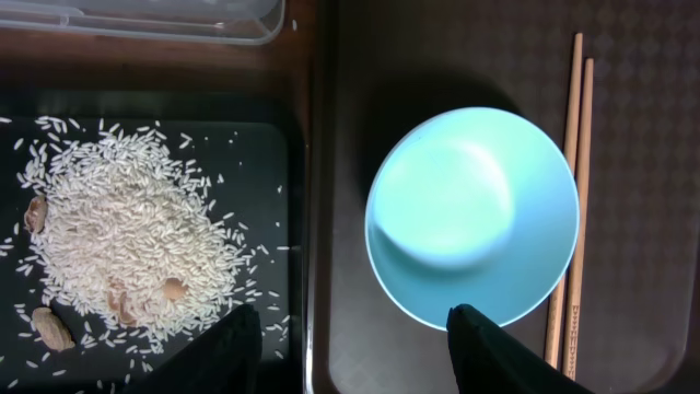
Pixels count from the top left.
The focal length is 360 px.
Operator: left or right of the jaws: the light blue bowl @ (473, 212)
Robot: Right.
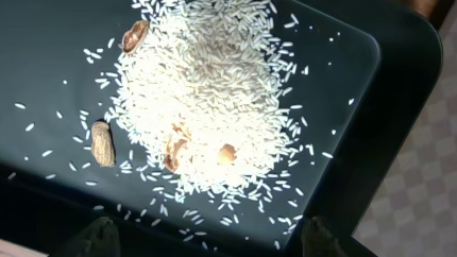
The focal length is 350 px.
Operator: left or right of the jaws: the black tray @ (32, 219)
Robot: Left.
